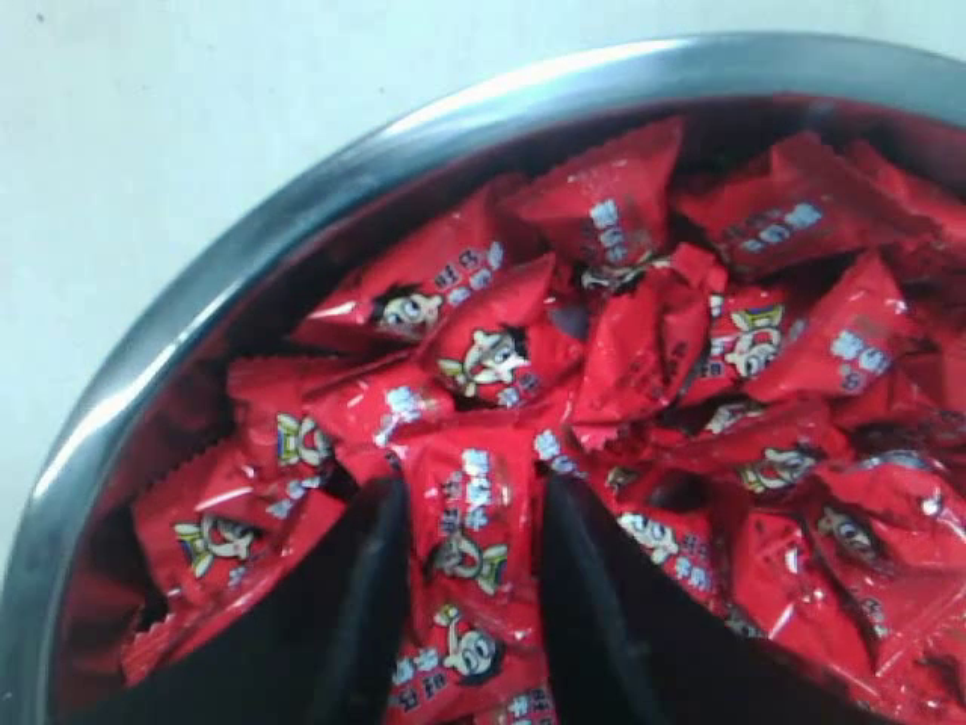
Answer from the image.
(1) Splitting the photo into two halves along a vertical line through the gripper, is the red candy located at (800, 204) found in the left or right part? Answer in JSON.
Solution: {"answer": "right"}
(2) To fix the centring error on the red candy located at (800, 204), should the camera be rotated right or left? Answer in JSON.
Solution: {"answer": "right"}
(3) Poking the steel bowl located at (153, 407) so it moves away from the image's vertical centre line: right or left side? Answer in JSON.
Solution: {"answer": "right"}
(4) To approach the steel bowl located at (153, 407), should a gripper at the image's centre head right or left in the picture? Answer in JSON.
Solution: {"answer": "left"}
